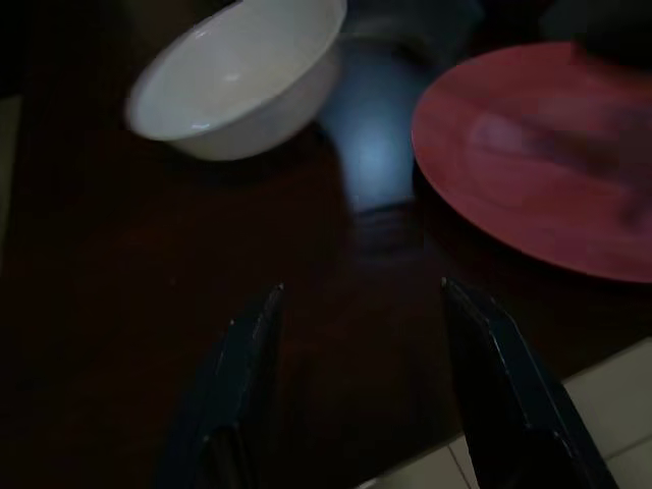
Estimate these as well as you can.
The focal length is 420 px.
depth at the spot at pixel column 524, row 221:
22 cm
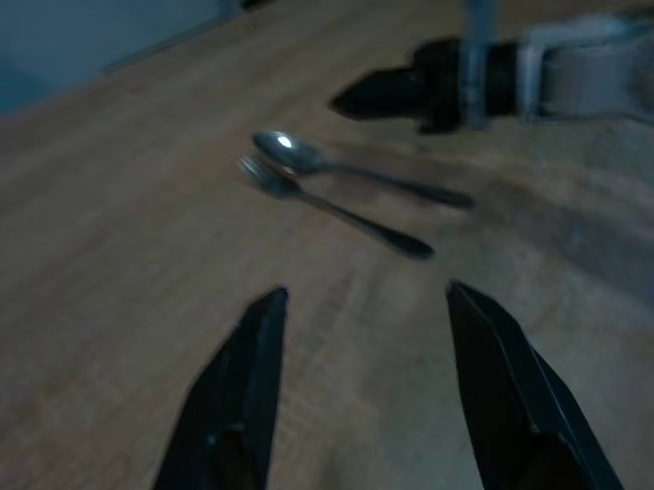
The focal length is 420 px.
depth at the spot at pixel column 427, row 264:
28 cm
